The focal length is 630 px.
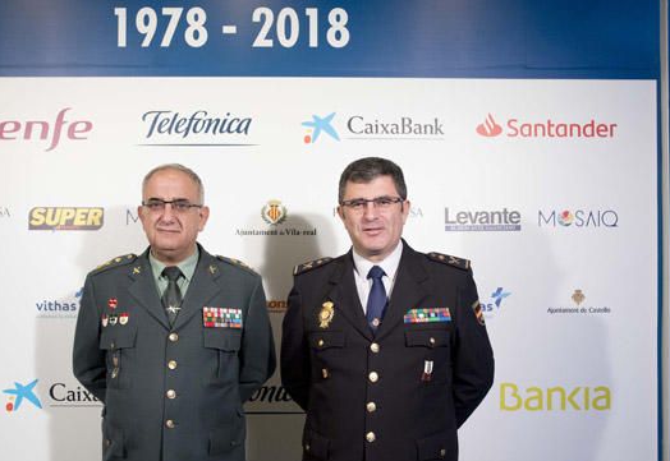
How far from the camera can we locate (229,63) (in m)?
2.72

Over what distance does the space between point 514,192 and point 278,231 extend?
1.02m

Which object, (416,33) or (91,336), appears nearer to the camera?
(91,336)

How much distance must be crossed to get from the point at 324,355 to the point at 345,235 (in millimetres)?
813

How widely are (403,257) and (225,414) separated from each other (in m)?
0.77

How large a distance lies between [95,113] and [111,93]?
0.35 feet

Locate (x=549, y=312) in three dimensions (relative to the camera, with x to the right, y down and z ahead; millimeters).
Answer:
(914, 351, 2705)

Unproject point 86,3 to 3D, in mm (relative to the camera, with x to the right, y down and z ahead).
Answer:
(-1060, -967, 2719)

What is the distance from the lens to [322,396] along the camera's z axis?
195cm

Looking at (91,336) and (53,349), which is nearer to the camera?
(91,336)

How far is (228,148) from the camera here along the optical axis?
8.81 ft

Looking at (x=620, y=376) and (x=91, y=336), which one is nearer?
(x=91, y=336)

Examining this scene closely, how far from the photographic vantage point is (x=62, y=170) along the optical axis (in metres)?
2.67

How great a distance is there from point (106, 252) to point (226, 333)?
35.5 inches

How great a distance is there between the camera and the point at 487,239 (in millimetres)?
2714

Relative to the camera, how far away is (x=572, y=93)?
2759 millimetres

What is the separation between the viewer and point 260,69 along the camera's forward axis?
272 centimetres

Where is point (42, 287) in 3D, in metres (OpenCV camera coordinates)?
(-1.24, 0.25, 2.65)

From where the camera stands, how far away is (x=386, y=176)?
1983 mm

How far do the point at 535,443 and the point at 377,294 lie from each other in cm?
122

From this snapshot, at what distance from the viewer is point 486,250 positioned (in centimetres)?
271
